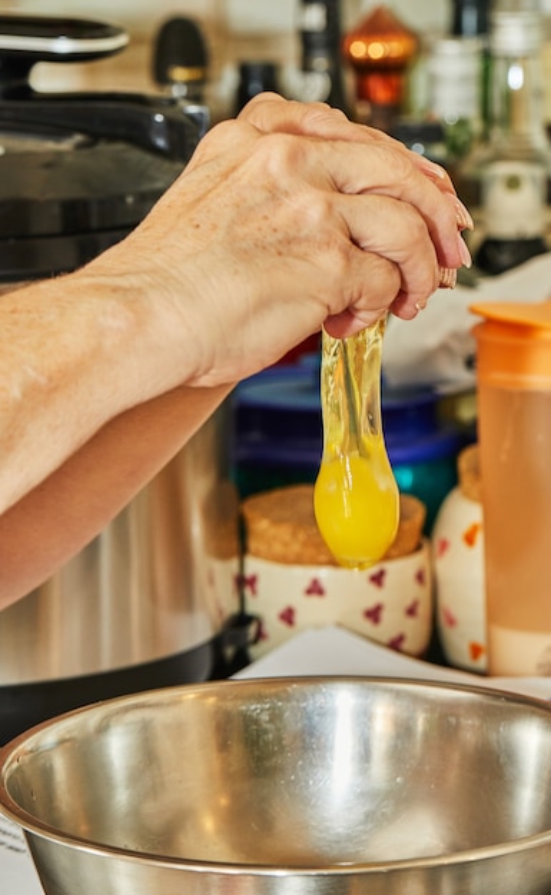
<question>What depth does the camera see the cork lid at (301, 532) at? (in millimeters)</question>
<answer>Depth: 1692mm.</answer>
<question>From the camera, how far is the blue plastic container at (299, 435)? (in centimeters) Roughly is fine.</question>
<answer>The blue plastic container at (299, 435) sits about 181cm away.</answer>
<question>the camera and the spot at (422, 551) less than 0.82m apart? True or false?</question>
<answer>False</answer>
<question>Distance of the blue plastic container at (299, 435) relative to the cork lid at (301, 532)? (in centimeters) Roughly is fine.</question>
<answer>Roughly 13cm in a straight line.</answer>
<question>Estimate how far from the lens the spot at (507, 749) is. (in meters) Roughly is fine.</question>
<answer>The camera is 1.31m from the spot at (507, 749).</answer>
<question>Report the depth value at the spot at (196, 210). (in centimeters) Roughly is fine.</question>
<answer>127cm.</answer>
